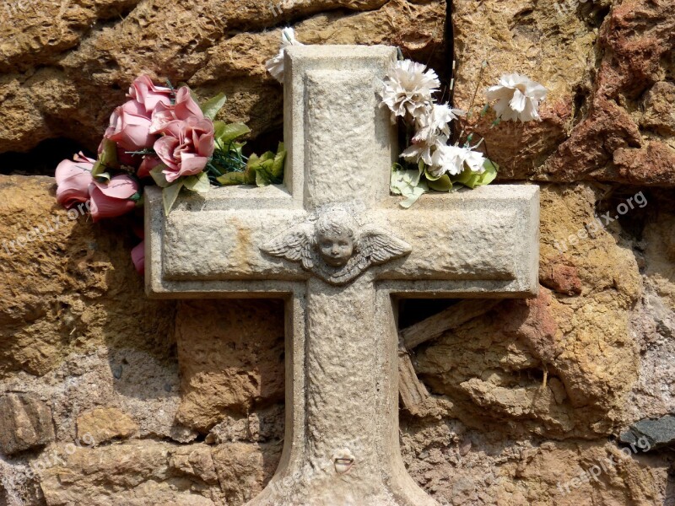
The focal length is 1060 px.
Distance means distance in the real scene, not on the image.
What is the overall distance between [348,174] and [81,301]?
86 cm

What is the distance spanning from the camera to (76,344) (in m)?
3.00

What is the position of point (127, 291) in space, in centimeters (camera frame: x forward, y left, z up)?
(300, 59, -11)

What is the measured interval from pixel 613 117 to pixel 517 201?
37 cm

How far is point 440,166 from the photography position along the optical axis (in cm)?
272

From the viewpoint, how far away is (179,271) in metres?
2.73

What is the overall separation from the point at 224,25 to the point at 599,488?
163 centimetres

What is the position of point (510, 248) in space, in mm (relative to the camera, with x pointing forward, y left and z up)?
(2674, -439, 12)

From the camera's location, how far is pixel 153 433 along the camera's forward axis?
2.96 m

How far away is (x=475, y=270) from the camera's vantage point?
2.68 m

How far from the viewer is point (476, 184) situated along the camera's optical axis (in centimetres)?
277

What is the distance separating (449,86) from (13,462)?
1.63m

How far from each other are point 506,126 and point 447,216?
31cm

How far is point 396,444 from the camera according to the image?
281 cm

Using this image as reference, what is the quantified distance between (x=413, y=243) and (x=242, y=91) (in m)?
0.69

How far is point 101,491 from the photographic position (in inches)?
115

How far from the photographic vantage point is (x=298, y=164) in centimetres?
275

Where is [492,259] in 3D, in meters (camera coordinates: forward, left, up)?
(2.67, -0.39, -0.02)
